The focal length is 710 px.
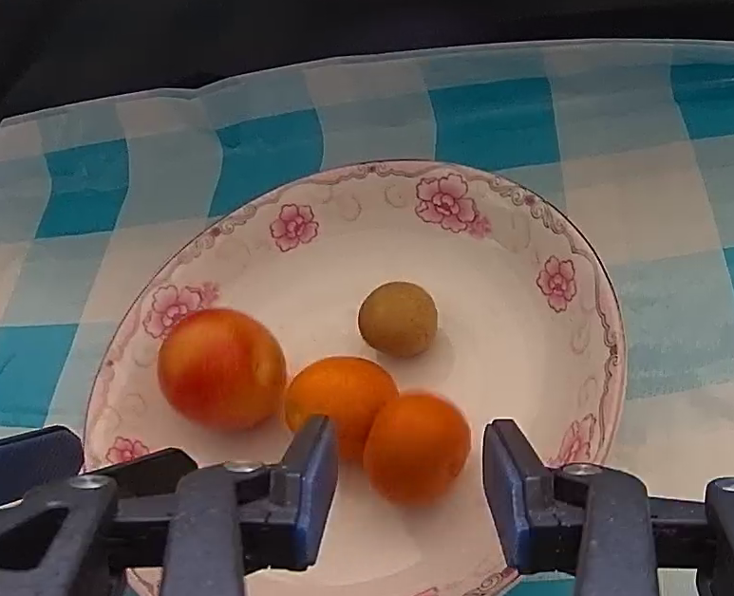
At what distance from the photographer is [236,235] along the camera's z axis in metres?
0.277

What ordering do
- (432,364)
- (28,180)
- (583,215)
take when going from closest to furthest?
(432,364)
(583,215)
(28,180)

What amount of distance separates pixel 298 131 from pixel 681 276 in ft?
0.636

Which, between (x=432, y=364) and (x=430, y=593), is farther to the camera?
(x=432, y=364)

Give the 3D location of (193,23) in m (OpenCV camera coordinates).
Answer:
(-0.083, -0.128, 0.309)

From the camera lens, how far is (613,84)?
289 mm

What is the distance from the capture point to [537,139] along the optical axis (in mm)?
295

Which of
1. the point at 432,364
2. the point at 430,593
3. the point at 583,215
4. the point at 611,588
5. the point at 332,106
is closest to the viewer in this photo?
the point at 611,588

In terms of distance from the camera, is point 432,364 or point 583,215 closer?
point 432,364

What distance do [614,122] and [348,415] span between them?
0.572ft

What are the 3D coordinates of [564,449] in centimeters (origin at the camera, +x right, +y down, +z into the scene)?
(5.5, 4.3, 19.1)

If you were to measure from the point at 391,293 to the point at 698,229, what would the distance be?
116 mm

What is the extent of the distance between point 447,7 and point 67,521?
26.4cm

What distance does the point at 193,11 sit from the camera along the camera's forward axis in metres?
0.303

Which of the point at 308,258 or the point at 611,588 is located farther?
the point at 308,258

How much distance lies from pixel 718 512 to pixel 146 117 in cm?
33.9

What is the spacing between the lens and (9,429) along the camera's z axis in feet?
0.944

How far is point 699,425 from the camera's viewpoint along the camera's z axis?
7.82 inches

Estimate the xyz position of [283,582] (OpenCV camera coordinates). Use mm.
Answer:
(-27, 88, 206)

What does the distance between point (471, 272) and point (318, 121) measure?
0.422 feet

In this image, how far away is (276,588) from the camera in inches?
8.01

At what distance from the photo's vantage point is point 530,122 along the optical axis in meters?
0.301

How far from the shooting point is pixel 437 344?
241 millimetres
